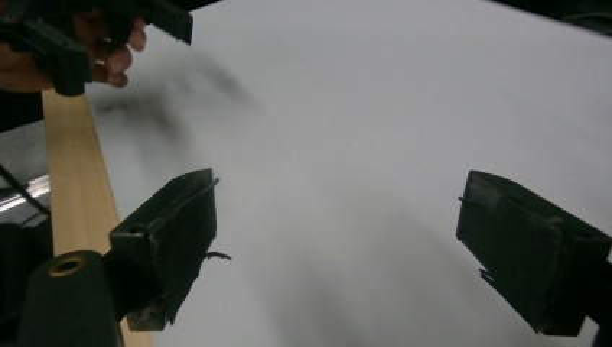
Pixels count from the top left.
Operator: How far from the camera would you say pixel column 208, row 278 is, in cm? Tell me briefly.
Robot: The distance between the lens and pixel column 208, row 278 is 20.6 cm.
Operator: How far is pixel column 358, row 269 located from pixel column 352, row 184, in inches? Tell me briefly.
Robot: From pixel column 358, row 269 to pixel column 352, row 184 it is 2.7 in.
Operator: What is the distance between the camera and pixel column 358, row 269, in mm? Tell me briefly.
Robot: Pixel column 358, row 269 appears at a camera distance of 199 mm.
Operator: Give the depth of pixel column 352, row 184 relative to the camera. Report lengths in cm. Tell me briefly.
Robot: The depth of pixel column 352, row 184 is 24.4 cm.
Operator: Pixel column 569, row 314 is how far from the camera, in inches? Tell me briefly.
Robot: The distance between the lens and pixel column 569, row 314 is 2.5 in.
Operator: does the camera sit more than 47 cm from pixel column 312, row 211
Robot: No
